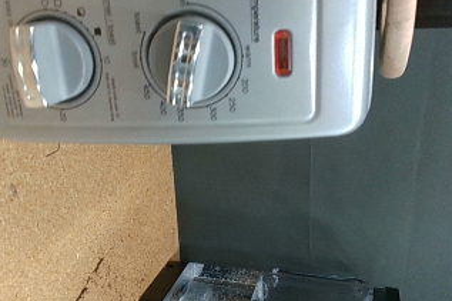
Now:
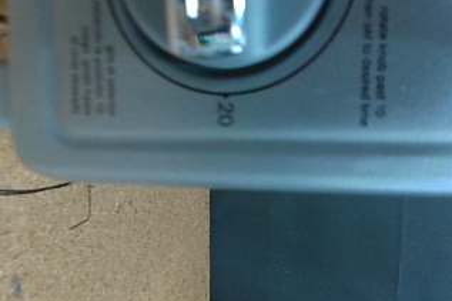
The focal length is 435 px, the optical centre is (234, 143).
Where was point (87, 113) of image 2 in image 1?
[13, 116]
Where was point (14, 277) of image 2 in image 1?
[12, 185]
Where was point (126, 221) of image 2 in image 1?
[89, 150]
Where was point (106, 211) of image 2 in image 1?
[71, 144]
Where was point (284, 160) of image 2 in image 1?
[85, 133]
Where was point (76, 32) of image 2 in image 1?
[4, 85]
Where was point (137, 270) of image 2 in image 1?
[103, 182]
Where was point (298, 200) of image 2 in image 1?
hidden
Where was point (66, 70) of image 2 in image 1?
[2, 100]
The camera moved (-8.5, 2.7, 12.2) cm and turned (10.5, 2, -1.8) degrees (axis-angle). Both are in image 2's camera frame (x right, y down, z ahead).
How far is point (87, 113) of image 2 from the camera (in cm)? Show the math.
Same point in image 1: (13, 116)
Lens distortion: small
Without the rotation = (13, 116) rotated by (-10.5, -2, 1.8) degrees = (-8, 189)
Disparity in x = -8 - 87 = -95 px
Pixels from centre = -8 - 234 = -242 px
Depth = (focal length · move right - pixels from centre · move ahead) / disparity = (435 · (-8.5) - (-242) · 12.2) / (-95) = (-3697.5 - (-2952.4)) / (-95) = -745.1 / (-95) = 7.8 cm
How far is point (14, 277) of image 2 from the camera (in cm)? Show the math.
Same point in image 1: (12, 185)
Lens distortion: small
Without the rotation = (12, 185) rotated by (-10.5, -2, 1.8) degrees = (-18, 262)
Disparity in x = -18 - 14 = -32 px
Pixels from centre = -18 - 234 = -252 px
Depth = (focal length · move right - pixels from centre · move ahead) / disparity = (435 · (-8.5) - (-252) · 12.2) / (-32) = (-3697.5 - (-3074.4)) / (-32) = -623.1 / (-32) = 19.5 cm
